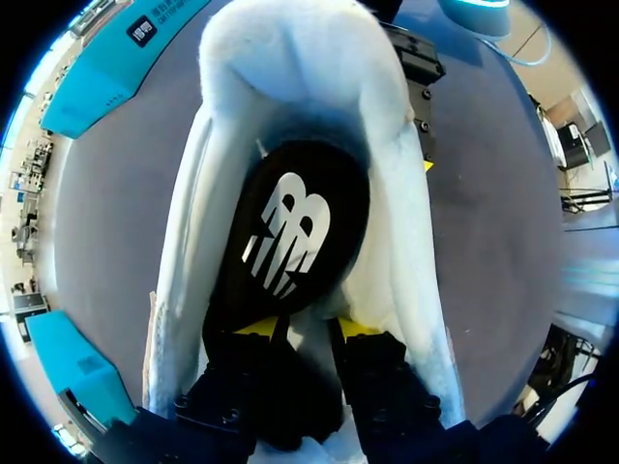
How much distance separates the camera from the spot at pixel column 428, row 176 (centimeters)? 12.9
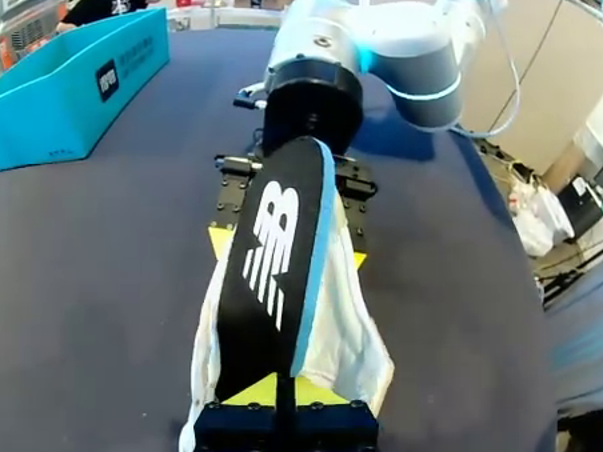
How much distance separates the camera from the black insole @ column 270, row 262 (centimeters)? 12.0
